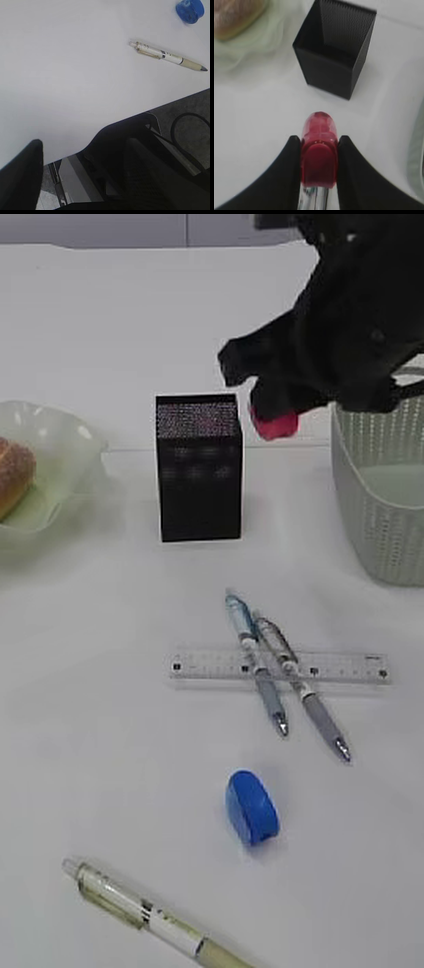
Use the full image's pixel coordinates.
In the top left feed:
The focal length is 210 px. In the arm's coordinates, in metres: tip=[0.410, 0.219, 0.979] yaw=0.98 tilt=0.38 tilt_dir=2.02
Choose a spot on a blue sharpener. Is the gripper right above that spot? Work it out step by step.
Blue sharpener: at (190, 9)
Where the gripper would land: (55, 112)
Offset right in the image ~ 0.211 m
Offset up in the image ~ 0.162 m
Image right, in the arm's axes = (cos(yaw), sin(yaw)) = (cos(0.98), sin(0.98)) = (0.557, 0.830)
Image up, in the arm's axes = (-sin(yaw), cos(yaw)) = (-0.830, 0.557)
Move = offset right * image right + offset up * image up = 0.211 * (0.557, 0.830) + 0.162 * (-0.830, 0.557) = (-0.017, 0.265) m
New position = tip + move = (0.410, 0.219) + (-0.017, 0.265) = (0.393, 0.484) m
Distance to move = sqrt((-0.017)**2 + 0.265**2) = 0.266 m
Lined up (within 0.02 m)? 0.266 >= 0.02, so no
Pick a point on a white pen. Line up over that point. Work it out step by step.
White pen: at (167, 56)
Where the gripper would land: (55, 112)
Offset right in the image ~ 0.184 m
Offset up in the image ~ 0.090 m
Image right, in the arm's axes = (cos(yaw), sin(yaw)) = (cos(0.98), sin(0.98)) = (0.557, 0.830)
Image up, in the arm's axes = (-sin(yaw), cos(yaw)) = (-0.830, 0.557)
Move = offset right * image right + offset up * image up = 0.184 * (0.557, 0.830) + 0.090 * (-0.830, 0.557) = (0.028, 0.203) m
New position = tip + move = (0.410, 0.219) + (0.028, 0.203) = (0.438, 0.422) m
Distance to move = sqrt(0.028**2 + 0.203**2) = 0.205 m
Already lined up (within 0.02 m)? 0.205 >= 0.02, so no
